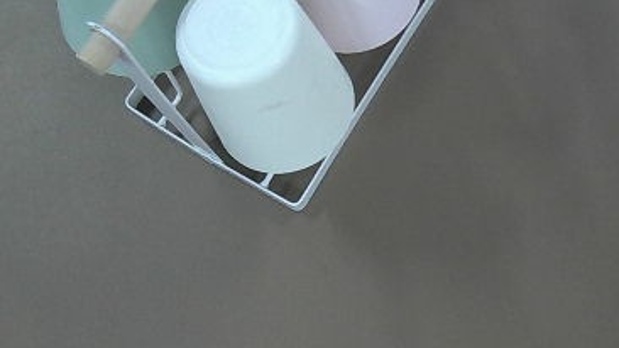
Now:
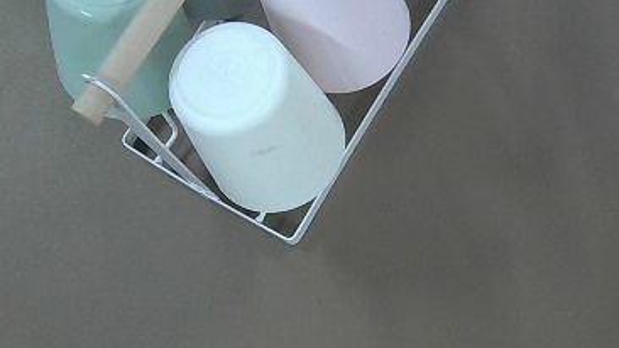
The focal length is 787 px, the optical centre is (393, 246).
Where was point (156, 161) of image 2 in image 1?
[160, 123]
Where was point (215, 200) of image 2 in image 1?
[219, 163]
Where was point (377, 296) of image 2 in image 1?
[384, 264]
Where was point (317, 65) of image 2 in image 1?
[327, 21]
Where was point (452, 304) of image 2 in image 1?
[459, 273]
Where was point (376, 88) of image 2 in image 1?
[387, 49]
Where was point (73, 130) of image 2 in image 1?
[74, 92]
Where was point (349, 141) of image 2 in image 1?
[358, 103]
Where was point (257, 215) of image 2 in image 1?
[264, 177]
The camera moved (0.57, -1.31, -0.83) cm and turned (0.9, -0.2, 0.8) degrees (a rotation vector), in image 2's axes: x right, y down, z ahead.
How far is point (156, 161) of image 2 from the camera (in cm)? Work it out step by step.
Same point in image 1: (160, 123)
Lens distortion: small
With the camera's turn undone = (160, 123) rotated by (-0.9, 0.2, -0.8) degrees = (162, 139)
Shift in y = 139 − 161 = -22 px
Pixels from centre = 139 − 246 = -107 px
Depth = (focal length × move down − pixels from centre × move ahead) ÷ shift = (787 × (-1.31) − (-107) × (-0.83)) ÷ (-22) = (-1030.97 − 88.81) ÷ (-22) = -1119.78 ÷ (-22) = 50.9 cm
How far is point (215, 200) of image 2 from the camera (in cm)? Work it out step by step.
Same point in image 1: (219, 163)
Lens distortion: small
With the camera's turn undone = (219, 163) rotated by (-0.9, 0.2, -0.8) degrees = (221, 178)
Shift in y = 178 − 200 = -22 px
Pixels from centre = 178 − 246 = -68 px
Depth = (focal length × move down − pixels from centre × move ahead) ÷ shift = (787 × (-1.31) − (-68) × (-0.83)) ÷ (-22) = (-1030.97 − 56.44) ÷ (-22) = -1087.41 ÷ (-22) = 49.4 cm
